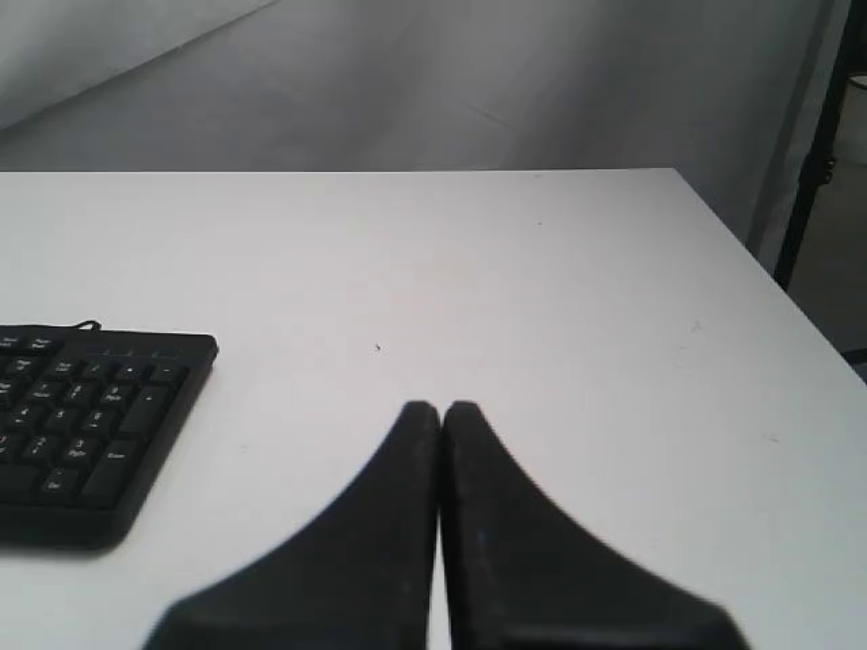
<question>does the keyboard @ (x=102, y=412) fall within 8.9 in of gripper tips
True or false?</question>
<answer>False.</answer>
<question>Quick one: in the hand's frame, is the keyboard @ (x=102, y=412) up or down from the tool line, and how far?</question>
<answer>Down: 4.0 in.</answer>
